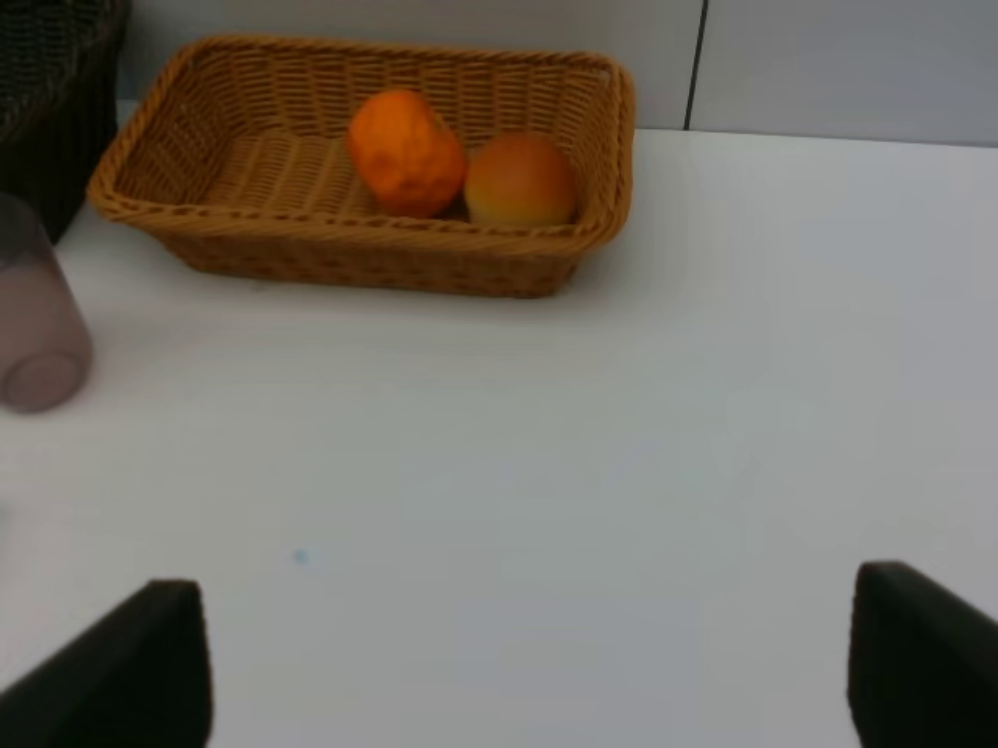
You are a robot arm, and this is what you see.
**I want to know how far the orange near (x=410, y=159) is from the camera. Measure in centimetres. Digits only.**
52.7

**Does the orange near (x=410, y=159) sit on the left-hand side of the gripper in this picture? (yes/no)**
Yes

